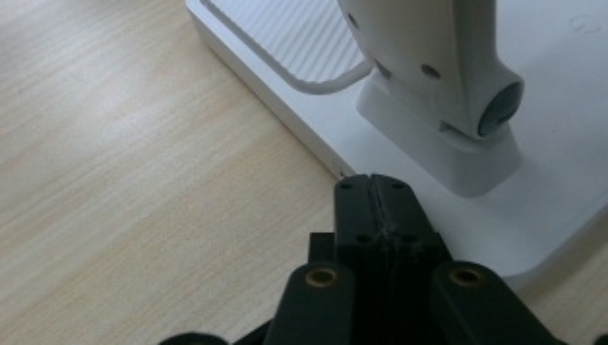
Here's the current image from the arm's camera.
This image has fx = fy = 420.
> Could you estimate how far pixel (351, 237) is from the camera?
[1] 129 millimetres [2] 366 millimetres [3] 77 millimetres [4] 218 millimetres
[3] 77 millimetres
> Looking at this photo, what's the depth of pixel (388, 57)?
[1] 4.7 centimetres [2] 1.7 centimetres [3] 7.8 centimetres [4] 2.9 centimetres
[3] 7.8 centimetres
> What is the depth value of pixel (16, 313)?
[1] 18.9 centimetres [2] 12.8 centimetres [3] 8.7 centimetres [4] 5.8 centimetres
[2] 12.8 centimetres
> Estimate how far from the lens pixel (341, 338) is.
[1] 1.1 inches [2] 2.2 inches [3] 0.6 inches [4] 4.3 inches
[2] 2.2 inches
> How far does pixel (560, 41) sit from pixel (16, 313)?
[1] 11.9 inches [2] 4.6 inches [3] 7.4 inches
[3] 7.4 inches
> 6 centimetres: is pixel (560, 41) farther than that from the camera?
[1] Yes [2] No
[1] Yes
